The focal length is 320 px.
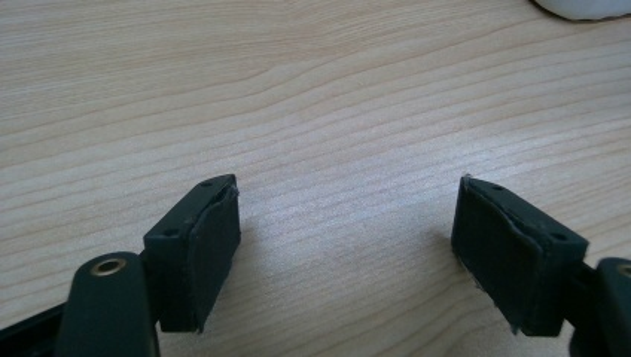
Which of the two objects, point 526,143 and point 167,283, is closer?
point 167,283

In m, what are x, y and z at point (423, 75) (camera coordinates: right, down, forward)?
(0.051, -0.048, 0.149)

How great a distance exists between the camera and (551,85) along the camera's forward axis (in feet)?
0.490

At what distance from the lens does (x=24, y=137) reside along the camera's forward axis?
125mm

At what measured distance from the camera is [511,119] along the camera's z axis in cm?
13.9

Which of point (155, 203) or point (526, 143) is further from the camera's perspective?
point (526, 143)

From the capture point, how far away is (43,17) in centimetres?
16.0

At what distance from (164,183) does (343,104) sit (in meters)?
0.078

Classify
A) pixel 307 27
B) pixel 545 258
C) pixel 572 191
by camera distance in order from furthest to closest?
pixel 307 27 → pixel 572 191 → pixel 545 258

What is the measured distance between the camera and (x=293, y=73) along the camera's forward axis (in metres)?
0.146

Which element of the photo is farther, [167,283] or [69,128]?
[69,128]

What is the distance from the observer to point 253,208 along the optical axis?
11.4cm

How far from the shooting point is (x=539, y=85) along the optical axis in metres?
0.149

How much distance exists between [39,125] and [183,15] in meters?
0.083

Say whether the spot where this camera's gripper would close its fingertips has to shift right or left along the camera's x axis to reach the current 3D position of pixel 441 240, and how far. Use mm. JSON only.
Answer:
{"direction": "right", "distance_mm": 34}

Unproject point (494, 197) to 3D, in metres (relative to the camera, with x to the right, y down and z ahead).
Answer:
(0.040, 0.004, 0.072)

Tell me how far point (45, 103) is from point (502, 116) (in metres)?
0.195

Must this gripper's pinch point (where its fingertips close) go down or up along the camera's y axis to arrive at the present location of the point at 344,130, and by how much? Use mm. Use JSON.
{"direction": "up", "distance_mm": 26}

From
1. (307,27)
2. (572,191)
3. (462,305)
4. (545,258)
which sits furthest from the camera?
(307,27)

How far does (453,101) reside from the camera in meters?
0.142

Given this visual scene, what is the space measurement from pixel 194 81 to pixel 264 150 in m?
0.049

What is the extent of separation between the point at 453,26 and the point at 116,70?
16.6 centimetres

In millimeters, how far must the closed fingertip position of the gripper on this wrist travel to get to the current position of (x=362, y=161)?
20

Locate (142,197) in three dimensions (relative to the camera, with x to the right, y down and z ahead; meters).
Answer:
(-0.061, 0.007, 0.114)

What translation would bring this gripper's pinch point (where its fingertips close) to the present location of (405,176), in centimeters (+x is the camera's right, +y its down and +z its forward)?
(2.4, -0.7, 1.1)

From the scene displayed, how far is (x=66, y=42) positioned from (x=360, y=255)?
0.547ft

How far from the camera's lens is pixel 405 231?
11.3 cm
